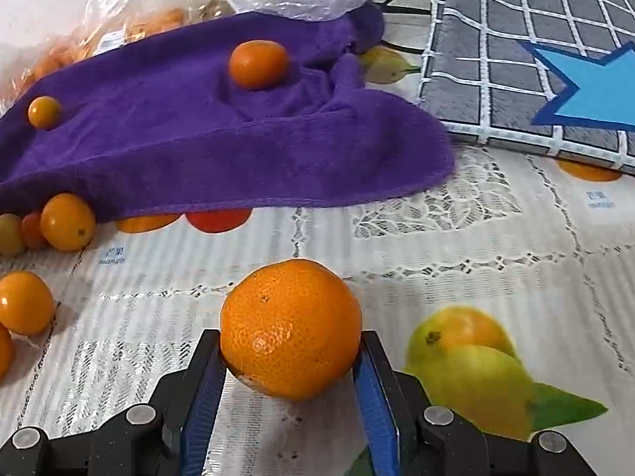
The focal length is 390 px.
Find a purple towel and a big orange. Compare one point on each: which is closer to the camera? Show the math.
Purple towel: pixel (308, 140), depth ≈ 16.5 cm
Big orange: pixel (290, 320), depth ≈ 9.7 cm
Compare the depths: 9.7 < 16.5
Closer: big orange
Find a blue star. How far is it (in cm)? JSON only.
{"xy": [590, 103], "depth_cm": 16.3}
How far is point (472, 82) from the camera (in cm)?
19.1
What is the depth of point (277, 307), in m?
0.10
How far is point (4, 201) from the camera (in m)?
0.20
